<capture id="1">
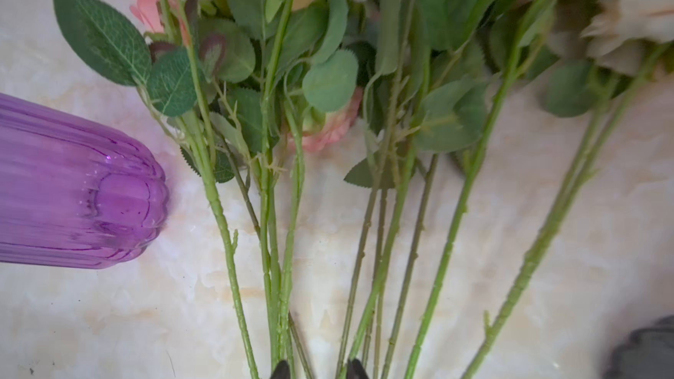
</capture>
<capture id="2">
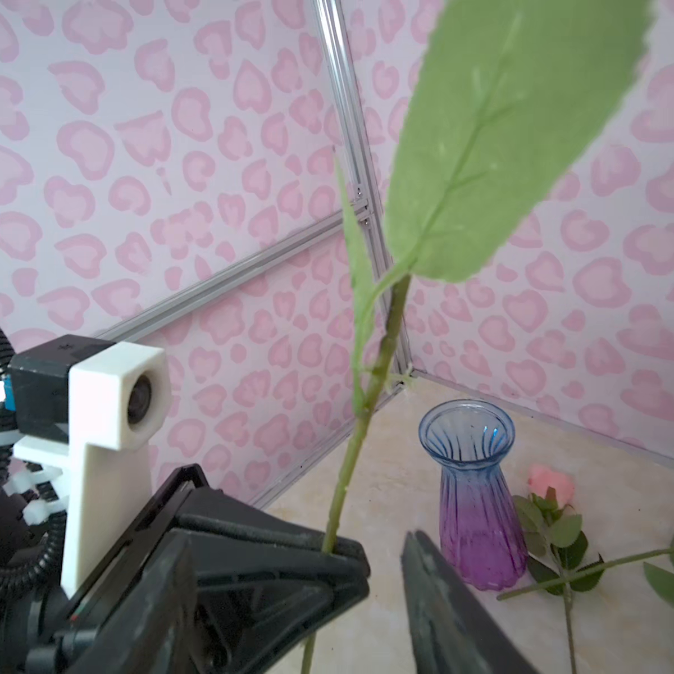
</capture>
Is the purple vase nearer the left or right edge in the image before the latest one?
left
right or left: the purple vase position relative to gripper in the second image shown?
right
